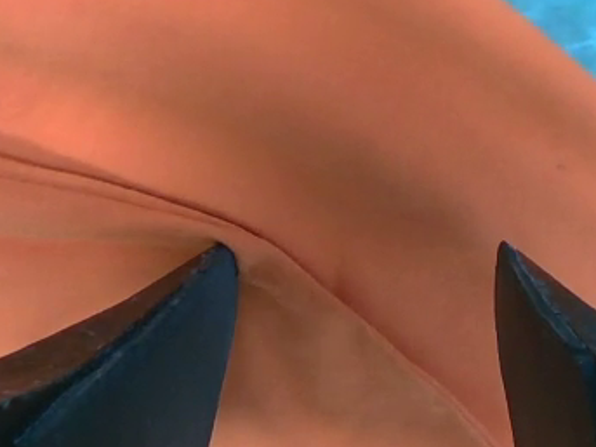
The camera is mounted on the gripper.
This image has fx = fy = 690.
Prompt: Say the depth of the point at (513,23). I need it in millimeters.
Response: 145

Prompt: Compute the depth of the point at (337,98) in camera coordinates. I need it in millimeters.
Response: 145

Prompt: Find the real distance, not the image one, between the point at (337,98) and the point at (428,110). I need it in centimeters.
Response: 2.1

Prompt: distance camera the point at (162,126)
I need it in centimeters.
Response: 14.2

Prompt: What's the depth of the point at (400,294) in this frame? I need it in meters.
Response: 0.166

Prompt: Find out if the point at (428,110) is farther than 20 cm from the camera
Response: no

